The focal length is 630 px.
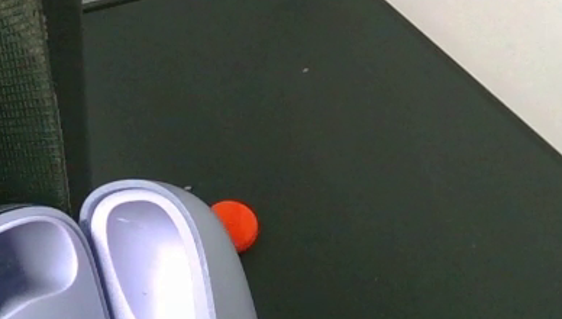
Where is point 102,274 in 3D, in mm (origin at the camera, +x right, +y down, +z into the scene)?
(-31, 20, 109)

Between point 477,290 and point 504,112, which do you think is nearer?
point 477,290

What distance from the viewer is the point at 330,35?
2.612 ft

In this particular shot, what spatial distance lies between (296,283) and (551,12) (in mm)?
425

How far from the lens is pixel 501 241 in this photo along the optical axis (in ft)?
2.10

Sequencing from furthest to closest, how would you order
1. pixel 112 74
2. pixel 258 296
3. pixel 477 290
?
pixel 112 74, pixel 477 290, pixel 258 296

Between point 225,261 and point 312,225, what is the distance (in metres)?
0.50

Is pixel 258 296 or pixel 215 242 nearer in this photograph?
pixel 215 242

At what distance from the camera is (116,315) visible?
4.32 inches

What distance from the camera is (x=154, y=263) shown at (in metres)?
0.11

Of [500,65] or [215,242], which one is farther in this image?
[500,65]

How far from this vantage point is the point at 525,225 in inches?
26.04

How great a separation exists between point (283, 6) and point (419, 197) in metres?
0.32

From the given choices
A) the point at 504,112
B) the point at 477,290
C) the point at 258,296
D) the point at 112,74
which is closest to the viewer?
the point at 258,296

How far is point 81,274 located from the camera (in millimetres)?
104

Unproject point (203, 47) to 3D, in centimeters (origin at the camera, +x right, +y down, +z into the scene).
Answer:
(-9.2, -13.3, 73.0)

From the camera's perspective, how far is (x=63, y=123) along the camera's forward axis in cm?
11.2

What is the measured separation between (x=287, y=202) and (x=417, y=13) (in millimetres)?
390

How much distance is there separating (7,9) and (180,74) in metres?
0.59

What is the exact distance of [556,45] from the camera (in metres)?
0.72

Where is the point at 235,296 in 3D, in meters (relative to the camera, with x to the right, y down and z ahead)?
(-0.008, 0.023, 0.107)

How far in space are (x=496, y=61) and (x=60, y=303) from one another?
2.516 ft

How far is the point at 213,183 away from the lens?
605 mm
